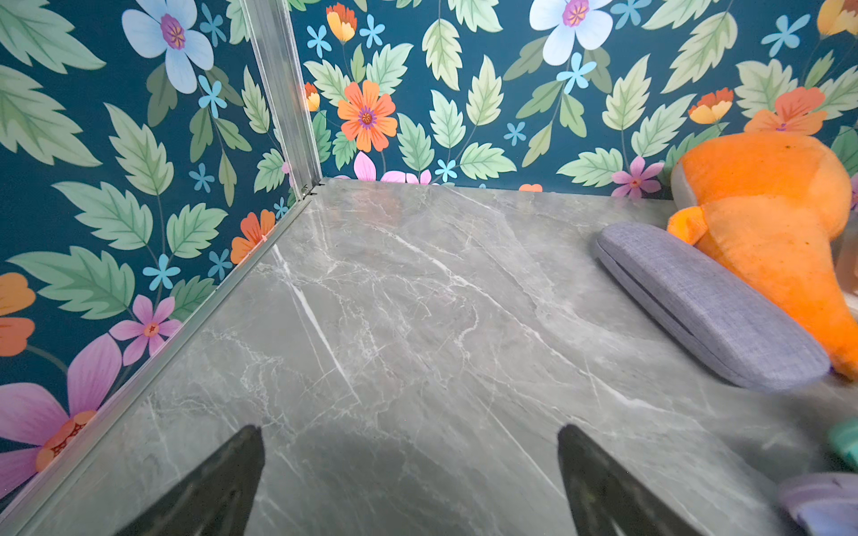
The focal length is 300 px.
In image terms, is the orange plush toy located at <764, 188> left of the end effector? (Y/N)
N.

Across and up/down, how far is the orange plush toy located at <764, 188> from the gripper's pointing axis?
29 cm right, 3 cm up.

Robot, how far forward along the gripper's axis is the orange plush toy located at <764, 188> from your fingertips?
About 19 cm.

